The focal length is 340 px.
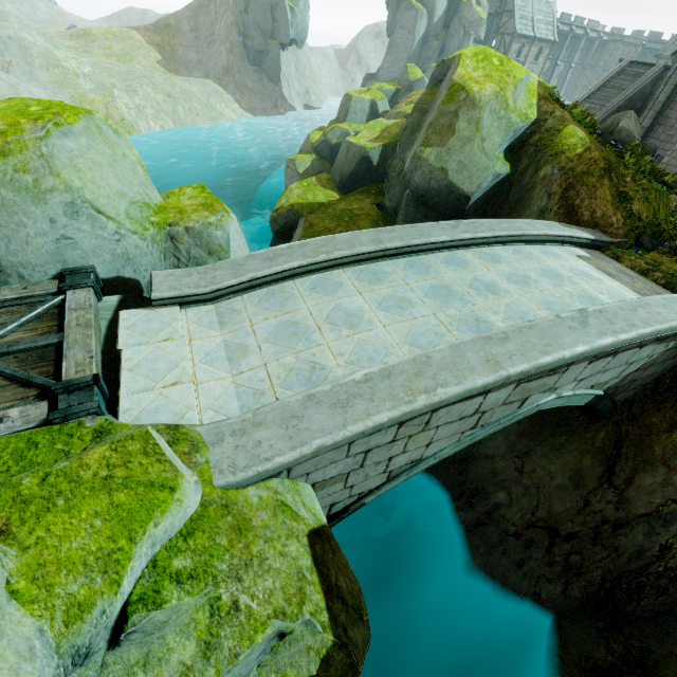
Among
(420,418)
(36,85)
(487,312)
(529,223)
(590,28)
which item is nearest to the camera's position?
(420,418)

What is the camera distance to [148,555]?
2543 millimetres

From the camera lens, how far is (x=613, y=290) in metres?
6.77

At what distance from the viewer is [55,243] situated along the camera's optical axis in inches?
204

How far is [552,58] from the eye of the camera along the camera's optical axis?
59.0m

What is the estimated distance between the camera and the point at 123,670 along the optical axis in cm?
243

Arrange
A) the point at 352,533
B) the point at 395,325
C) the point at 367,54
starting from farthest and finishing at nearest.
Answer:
1. the point at 367,54
2. the point at 352,533
3. the point at 395,325

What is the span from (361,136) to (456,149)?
13.3 metres

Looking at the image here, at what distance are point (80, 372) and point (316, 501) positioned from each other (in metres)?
3.26

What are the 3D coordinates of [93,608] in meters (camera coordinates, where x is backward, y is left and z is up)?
(-2.18, 1.58, -1.74)

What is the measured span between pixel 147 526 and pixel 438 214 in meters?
12.0

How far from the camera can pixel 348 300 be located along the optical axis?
548 cm

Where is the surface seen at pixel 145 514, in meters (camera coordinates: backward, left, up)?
(-2.55, 1.46, -1.33)

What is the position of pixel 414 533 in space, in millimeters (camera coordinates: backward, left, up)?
(-11930, -2666, -6878)

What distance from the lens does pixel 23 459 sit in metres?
3.14

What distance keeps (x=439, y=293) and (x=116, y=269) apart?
558 centimetres

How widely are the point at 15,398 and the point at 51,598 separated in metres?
2.73

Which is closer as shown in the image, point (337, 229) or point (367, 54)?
point (337, 229)

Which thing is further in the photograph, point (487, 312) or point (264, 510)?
point (487, 312)

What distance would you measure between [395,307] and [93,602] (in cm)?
464

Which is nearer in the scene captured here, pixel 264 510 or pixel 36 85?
pixel 264 510

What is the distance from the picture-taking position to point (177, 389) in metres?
4.18

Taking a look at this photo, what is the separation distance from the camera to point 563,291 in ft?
20.7
